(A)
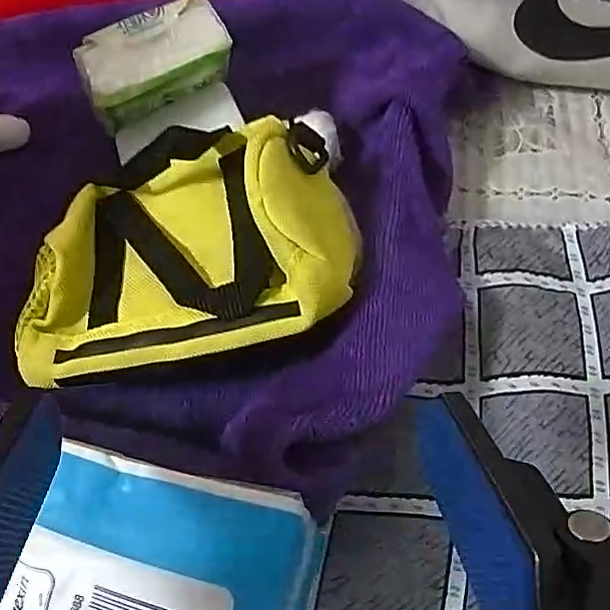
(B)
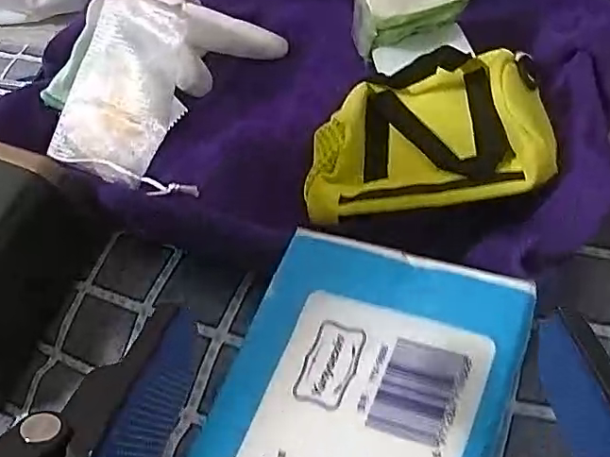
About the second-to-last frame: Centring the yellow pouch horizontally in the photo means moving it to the right.
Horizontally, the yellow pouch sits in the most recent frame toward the right.
